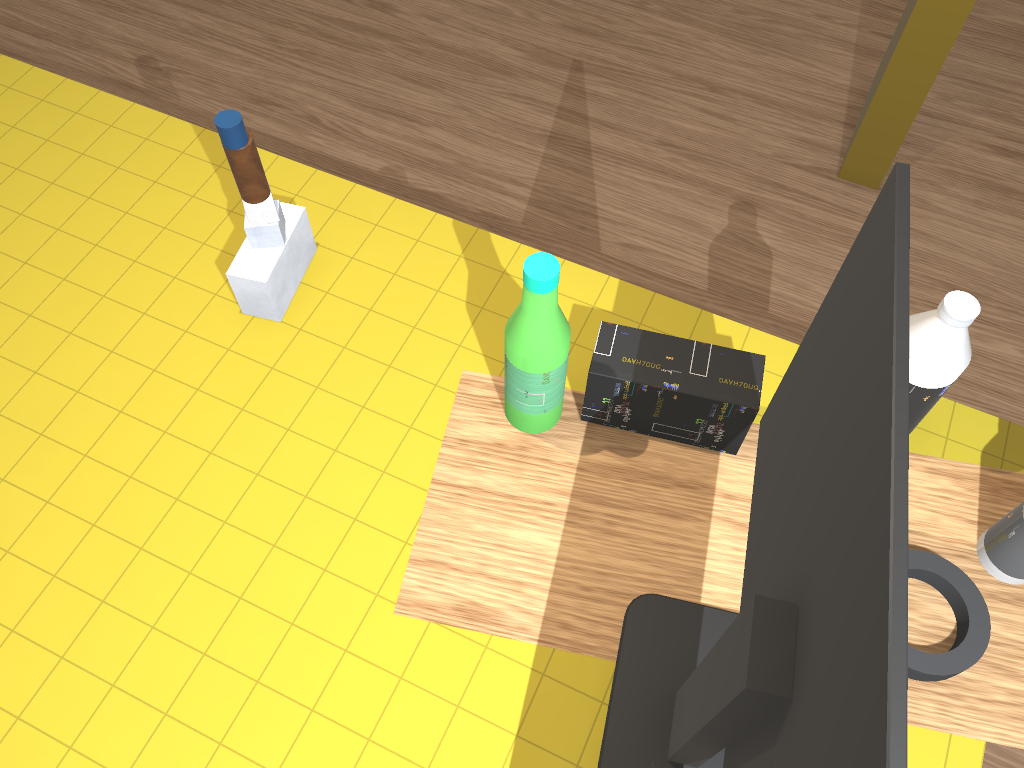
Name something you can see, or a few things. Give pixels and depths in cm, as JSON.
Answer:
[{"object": "block", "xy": [273, 268], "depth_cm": 90.2}, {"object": "cap", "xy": [231, 129], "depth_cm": 77.8}]

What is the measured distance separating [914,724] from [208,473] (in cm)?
68.5

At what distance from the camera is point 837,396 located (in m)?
0.525

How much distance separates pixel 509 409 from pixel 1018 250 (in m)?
1.633

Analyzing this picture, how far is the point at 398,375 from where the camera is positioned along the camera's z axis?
0.918 metres

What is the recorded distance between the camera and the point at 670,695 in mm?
741

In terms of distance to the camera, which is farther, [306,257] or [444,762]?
[306,257]

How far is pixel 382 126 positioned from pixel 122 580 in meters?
1.594

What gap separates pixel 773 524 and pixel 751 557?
0.064m

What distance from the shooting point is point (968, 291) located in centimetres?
190.9

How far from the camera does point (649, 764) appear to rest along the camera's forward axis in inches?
28.03

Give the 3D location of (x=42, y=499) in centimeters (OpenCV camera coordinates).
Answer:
(-45.6, 11.2, 84.0)

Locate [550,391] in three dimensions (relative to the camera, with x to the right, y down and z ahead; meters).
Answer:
(0.036, 0.007, 0.817)

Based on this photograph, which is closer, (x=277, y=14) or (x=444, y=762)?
(x=444, y=762)

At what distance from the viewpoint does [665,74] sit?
7.461 feet

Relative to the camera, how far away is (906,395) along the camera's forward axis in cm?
42.1

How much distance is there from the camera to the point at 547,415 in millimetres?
856

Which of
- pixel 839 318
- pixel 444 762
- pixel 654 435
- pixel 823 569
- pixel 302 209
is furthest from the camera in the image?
pixel 302 209
